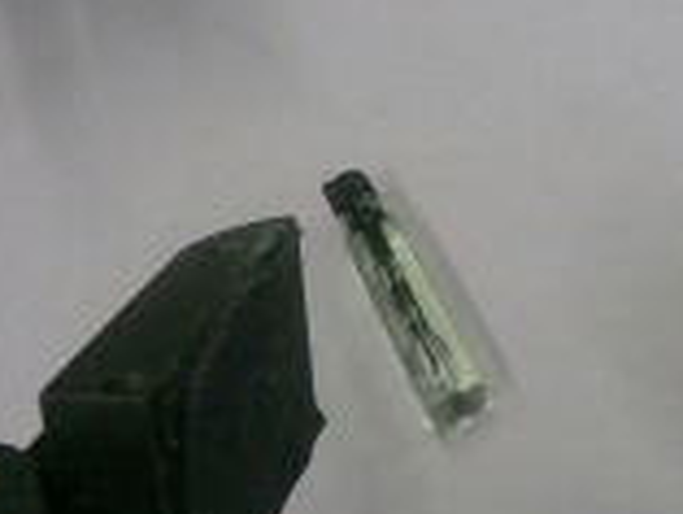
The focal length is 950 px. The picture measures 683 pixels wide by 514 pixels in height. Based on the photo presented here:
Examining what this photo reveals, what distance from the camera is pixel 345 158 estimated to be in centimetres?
19.1

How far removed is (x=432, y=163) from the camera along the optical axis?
7.04 inches

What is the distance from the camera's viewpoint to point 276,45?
21.7 centimetres

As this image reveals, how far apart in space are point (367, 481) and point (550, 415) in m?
0.033

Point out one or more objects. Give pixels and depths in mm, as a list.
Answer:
- small vial (406, 302): 162 mm

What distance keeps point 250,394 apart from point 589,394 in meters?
0.071

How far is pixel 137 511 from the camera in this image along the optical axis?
0.239 ft

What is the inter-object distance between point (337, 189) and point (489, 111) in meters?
0.032

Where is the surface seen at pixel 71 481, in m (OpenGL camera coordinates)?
(-0.019, -0.017, -0.074)

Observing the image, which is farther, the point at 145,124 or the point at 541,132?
the point at 145,124

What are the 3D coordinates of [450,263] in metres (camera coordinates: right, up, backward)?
(0.019, -0.001, -0.166)

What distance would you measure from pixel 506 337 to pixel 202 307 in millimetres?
79

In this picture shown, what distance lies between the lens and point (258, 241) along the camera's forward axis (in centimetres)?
9.8

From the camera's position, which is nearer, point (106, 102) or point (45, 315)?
point (45, 315)

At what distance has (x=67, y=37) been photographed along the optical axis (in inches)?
10.26

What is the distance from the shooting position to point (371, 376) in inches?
6.49

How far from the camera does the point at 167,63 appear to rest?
0.235 m

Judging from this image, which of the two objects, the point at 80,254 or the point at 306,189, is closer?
the point at 306,189
